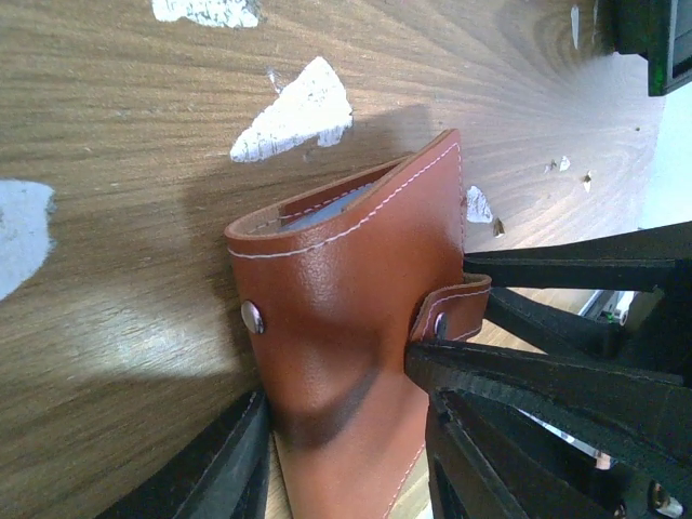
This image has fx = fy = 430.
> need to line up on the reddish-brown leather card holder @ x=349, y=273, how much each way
0.0 centimeters to the right and 3.5 centimeters up
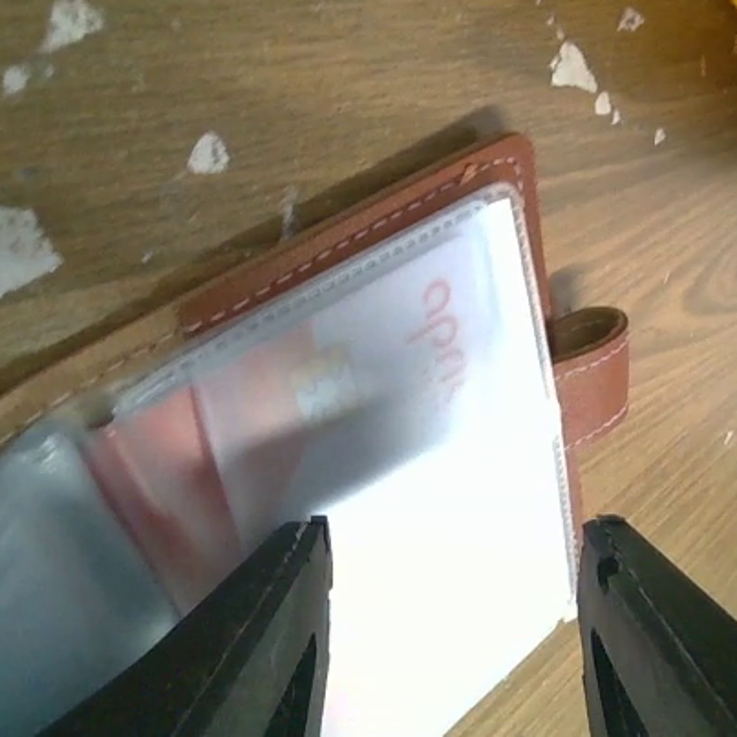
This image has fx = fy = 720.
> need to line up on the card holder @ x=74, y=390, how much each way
3.9 centimeters to the left and 3.3 centimeters up
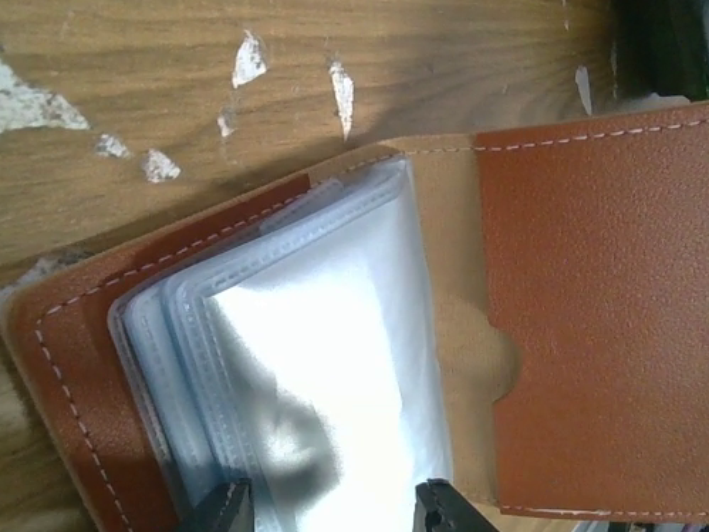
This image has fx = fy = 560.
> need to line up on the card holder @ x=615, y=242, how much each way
5.4 centimeters to the right and 3.9 centimeters up
